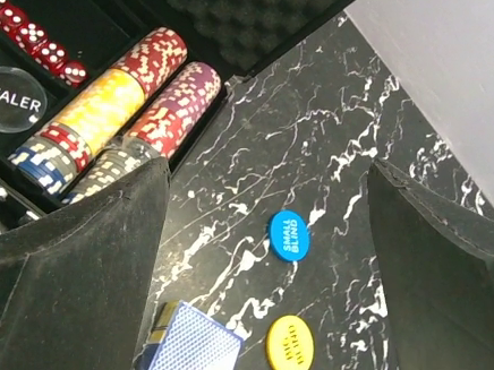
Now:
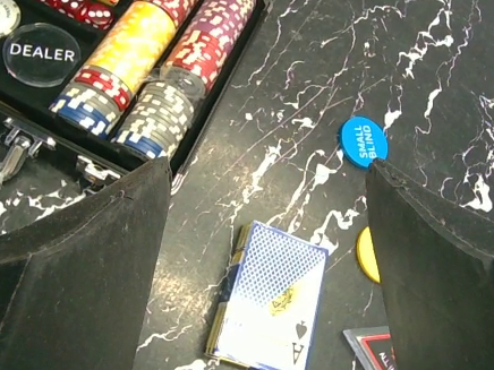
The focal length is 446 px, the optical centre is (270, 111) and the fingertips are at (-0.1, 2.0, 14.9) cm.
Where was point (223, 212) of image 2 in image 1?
[151, 286]
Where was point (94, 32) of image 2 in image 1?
[66, 88]
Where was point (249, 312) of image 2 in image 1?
out of view
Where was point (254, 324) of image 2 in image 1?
out of view
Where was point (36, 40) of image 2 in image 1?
[6, 83]
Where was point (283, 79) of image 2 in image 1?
[228, 164]
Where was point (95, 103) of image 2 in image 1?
[57, 162]
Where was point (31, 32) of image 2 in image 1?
[2, 74]
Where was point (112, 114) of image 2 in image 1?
[70, 175]
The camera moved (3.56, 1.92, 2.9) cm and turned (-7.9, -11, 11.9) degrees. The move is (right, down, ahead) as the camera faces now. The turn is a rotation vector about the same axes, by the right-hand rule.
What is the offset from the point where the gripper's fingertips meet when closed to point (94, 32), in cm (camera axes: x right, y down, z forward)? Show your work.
Match in image 1: (66, 88)
Lens distortion: small
With the camera's turn undone = (66, 88) rotated by (7.9, 11, -11.9) degrees = (154, 61)
Shift in x = 154 − 94 = 60 px
Pixels from centre = 154 − 270 = -116 px
Depth = (focal length × move right − pixels from centre × move ahead) ÷ shift = (446 × 3.56 − (-116) × 2.9) ÷ 60 = (1587.76 − (-336.4)) ÷ 60 = 1924.16 ÷ 60 = 32.1 cm
Right of the camera = (x − centre x) × depth ÷ focal length = (94 − 270) × 32.1 ÷ 446 = -12.7 cm
Down from the camera = (y − centre y) × depth ÷ focal length = (32 − 111) × 32.1 ÷ 446 = -5.7 cm
From the fingertips = (right, down, depth) − fingertips = (-12.7, -5.7, 32.1) − (-0.1, 2.0, 14.9) = (-12.6, -7.7, 17.2) cm
Between the fingers? no
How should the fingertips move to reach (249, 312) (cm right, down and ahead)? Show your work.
Match in image 1: out of view, so can't triangulate
Depth by eye ≈ 29.1 cm
Right of the camera = (x − centre x) × depth ÷ focal length = (249 − 270) × 29.1 ÷ 446 = -1.4 cm
Down from the camera = (y − centre y) × depth ÷ focal length = (312 − 111) × 29.1 ÷ 446 = 13.1 cm
From the fingertips = (right, down, depth) − fingertips = (-1.4, 13.1, 29.1) − (-0.1, 2.0, 14.9) = (-1.3, 11.1, 14.2) cm
Between the fingers? no
